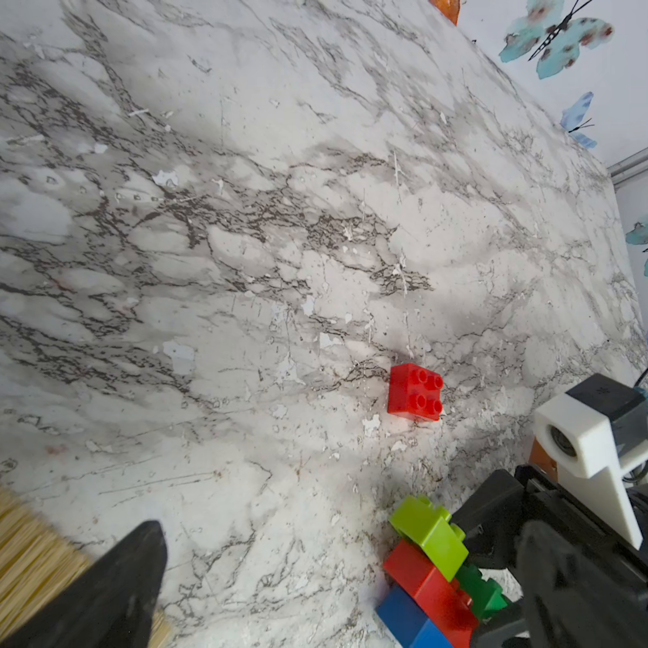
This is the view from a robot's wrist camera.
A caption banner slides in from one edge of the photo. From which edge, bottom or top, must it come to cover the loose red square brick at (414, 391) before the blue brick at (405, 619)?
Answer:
top
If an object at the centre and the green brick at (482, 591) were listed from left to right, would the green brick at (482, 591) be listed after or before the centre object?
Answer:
after
